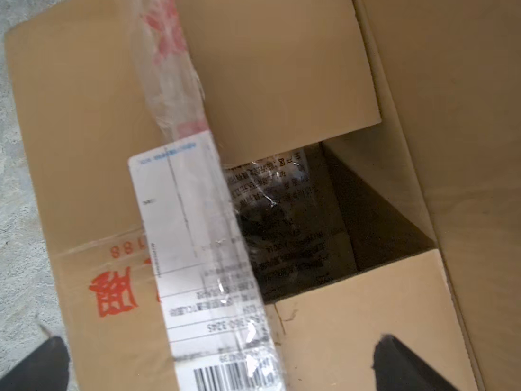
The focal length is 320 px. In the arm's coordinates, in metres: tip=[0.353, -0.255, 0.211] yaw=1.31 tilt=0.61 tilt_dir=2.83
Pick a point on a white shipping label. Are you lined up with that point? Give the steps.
White shipping label: pixel (227, 366)
Going straight down, the gripper lands at: (209, 264)
Error right in the picture ≈ 0.007 m
Error up in the picture ≈ -0.026 m
Picture right, in the arm's axes = (cos(yaw), sin(yaw)) = (cos(1.31), sin(1.31)) = (0.258, 0.966)
Picture up, in the arm's axes = (-sin(yaw), cos(yaw)) = (-0.966, 0.258)
Move = error right * picture right + error up * picture up = 0.007 * (0.258, 0.966) + (-0.026) * (-0.966, 0.258) = (0.027, 0.000) m
New position = tip + move = (0.353, -0.255) + (0.027, 0.000) = (0.380, -0.255) m
Distance to move = sqrt(0.027^2 + 0.000^2) = 0.027 m
Lined up (within 0.02 m)? 0.027 >= 0.02, so no
